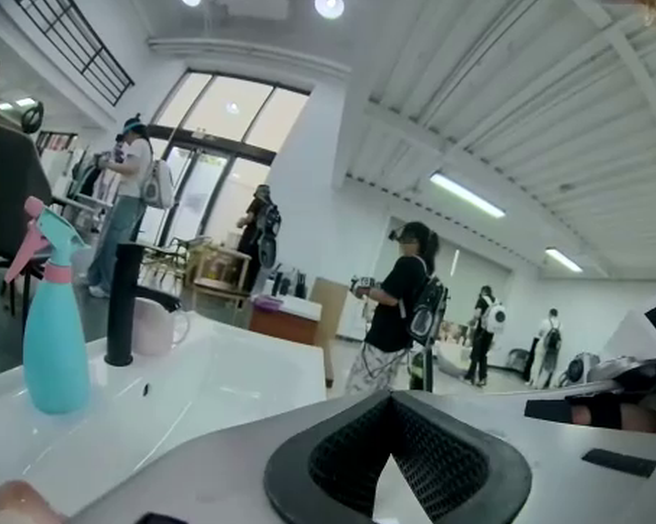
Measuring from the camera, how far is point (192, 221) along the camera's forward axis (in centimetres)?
413.1

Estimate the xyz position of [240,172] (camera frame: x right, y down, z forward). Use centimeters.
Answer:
(-177.9, -176.7, 432.8)

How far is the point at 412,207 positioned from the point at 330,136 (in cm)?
213.5

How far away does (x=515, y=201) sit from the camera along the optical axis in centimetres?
212.7

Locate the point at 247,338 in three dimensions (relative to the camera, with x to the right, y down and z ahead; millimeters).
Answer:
(-227, 205, 593)

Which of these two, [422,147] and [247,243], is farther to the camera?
[247,243]

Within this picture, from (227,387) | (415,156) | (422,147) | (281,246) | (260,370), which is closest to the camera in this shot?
(227,387)

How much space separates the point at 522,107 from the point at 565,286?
4536mm

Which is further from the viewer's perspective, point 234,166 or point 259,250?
point 234,166

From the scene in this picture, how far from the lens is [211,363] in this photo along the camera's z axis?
0.397 m

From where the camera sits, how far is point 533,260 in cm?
382.5

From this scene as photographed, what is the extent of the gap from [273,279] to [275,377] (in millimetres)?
1062

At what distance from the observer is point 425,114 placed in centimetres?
191.2

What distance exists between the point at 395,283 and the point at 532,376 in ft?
15.488

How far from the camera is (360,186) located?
406.9 centimetres

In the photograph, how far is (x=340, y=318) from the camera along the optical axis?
377.7 centimetres

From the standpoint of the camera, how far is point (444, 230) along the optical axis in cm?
404.4
